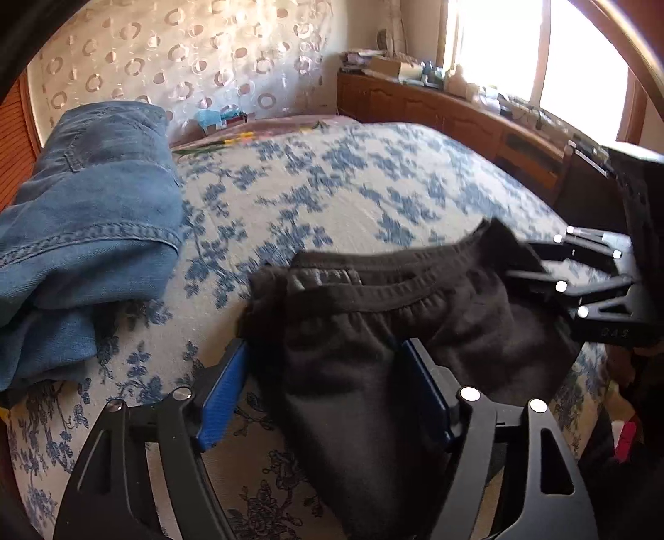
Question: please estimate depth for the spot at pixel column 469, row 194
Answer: About 242 millimetres.

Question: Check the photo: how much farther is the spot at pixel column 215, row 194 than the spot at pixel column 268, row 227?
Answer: About 32 millimetres.

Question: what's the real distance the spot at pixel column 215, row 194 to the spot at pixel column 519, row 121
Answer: About 1706 millimetres.

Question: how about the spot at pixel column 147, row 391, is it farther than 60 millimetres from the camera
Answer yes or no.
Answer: Yes.

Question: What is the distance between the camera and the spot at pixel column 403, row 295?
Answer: About 119 millimetres.

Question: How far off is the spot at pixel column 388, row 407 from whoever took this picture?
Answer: About 96 millimetres.

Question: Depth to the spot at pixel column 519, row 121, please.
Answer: About 976 millimetres.

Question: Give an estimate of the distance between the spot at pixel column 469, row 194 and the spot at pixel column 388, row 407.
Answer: About 248 millimetres.

